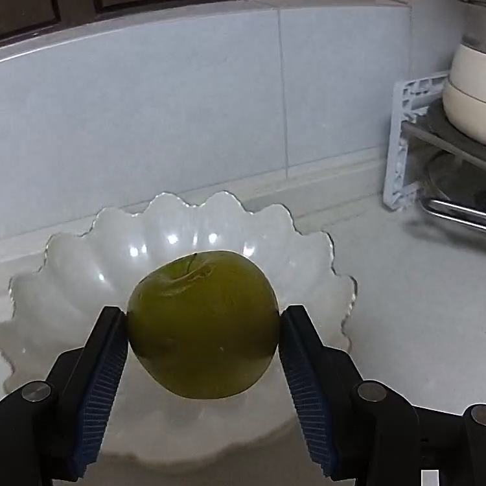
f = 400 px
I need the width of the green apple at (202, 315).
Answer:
1.7 inches.
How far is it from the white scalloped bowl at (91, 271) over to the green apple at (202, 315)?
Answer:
12.1 inches.
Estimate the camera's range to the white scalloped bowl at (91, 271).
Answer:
15.1 inches.
